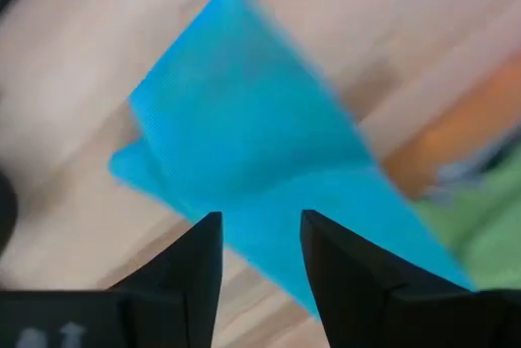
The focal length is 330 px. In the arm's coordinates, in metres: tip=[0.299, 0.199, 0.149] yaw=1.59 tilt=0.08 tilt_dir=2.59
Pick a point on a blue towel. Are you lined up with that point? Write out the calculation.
Blue towel: at (250, 151)
Where the gripper would land: (237, 144)
Gap right in the image ≈ 0.010 m
Gap up in the image ≈ -0.005 m
Image right, in the arm's axes = (cos(yaw), sin(yaw)) = (cos(1.59), sin(1.59)) = (-0.019, 1.000)
Image up, in the arm's axes = (-sin(yaw), cos(yaw)) = (-1.000, -0.019)
Move = gap right × image right + gap up × image up = 0.010 × (-0.019, 1.000) + (-0.005) × (-1.000, -0.019) = (0.005, 0.010) m
Target = tip + move = (0.299, 0.199) + (0.005, 0.010) = (0.304, 0.209) m
Length of the move = √(0.005² + 0.010²) = 0.011 m
Lined up (within 0.02 m)? 0.011 < 0.02, so yes
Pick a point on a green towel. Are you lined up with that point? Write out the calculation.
Green towel: at (492, 225)
Where the gripper would land: (237, 144)
Gap right in the image ≈ 0.155 m
Gap up in the image ≈ -0.041 m
Image right, in the arm's axes = (cos(yaw), sin(yaw)) = (cos(1.59), sin(1.59)) = (-0.019, 1.000)
Image up, in the arm's axes = (-sin(yaw), cos(yaw)) = (-1.000, -0.019)
Move = gap right × image right + gap up × image up = 0.155 × (-0.019, 1.000) + (-0.041) × (-1.000, -0.019) = (0.038, 0.156) m
Target = tip + move = (0.299, 0.199) + (0.038, 0.156) = (0.337, 0.355) m
Length of the move = √(0.038² + 0.156²) = 0.161 m
Lined up (within 0.02 m)? 0.161 ≥ 0.02, so no
